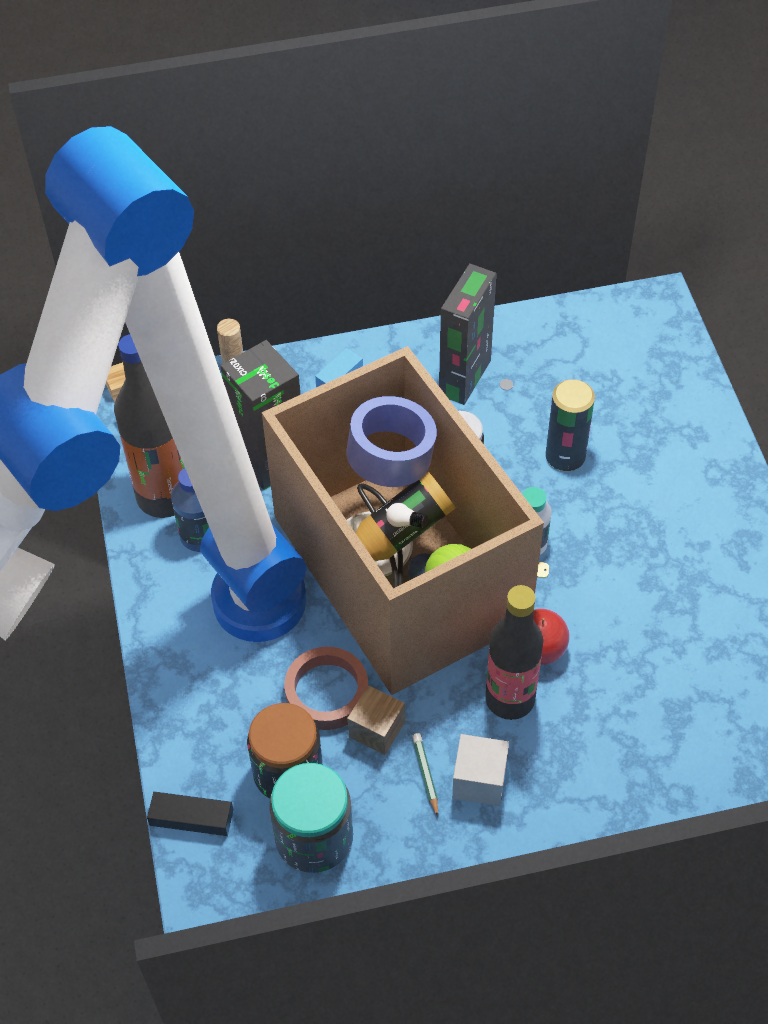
The z-distance from the camera to the pencil at [425, 771] is 1.85 m.
Seen from the camera, the box at [466, 333] lies at a depth of 2.04 m.
Weighing the spot at [298, 795] against the cylinder at [229, 339] for camera distance, the nearer is the spot at [298, 795].
Relative to the camera, the bottle at [145, 437] sits at a depth of 1.92 m.
Looking at the spot at [735, 484] and the spot at [282, 763], the one further back is the spot at [735, 484].
